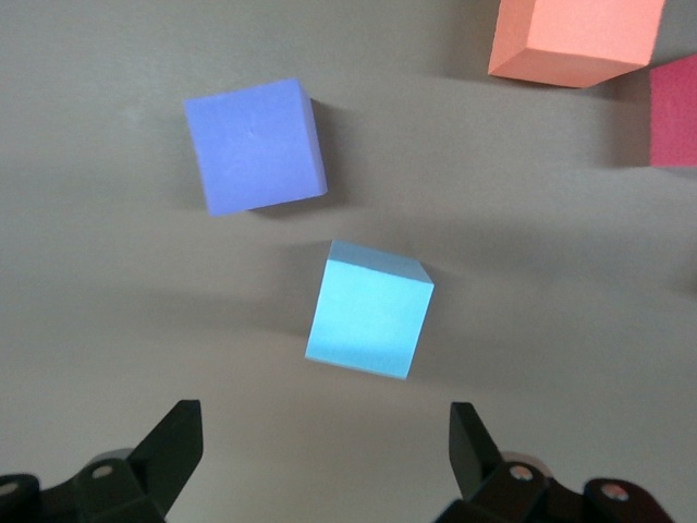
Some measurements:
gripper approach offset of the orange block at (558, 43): 5.3 centimeters
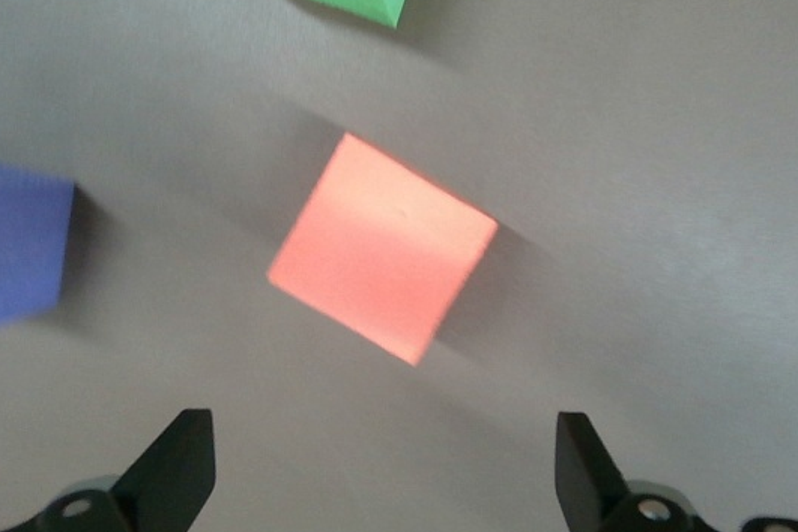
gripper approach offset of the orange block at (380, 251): 4.7 centimeters
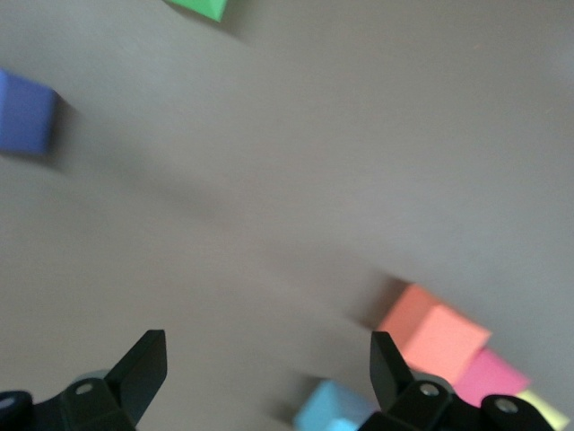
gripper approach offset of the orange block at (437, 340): 14.0 centimeters
